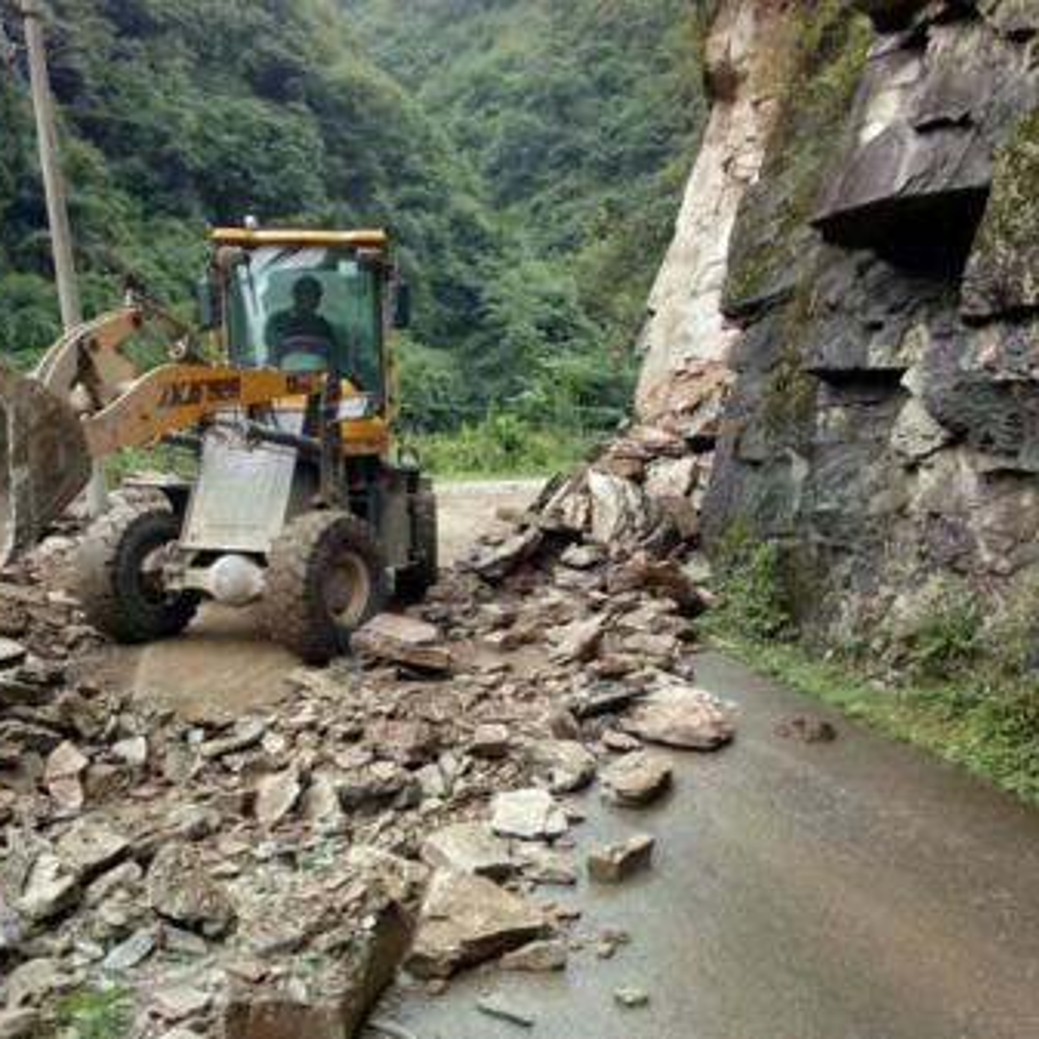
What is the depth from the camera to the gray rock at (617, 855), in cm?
438.3
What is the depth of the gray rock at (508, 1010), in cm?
346.9
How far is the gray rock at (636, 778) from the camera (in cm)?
518.0
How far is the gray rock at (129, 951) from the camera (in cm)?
369.9
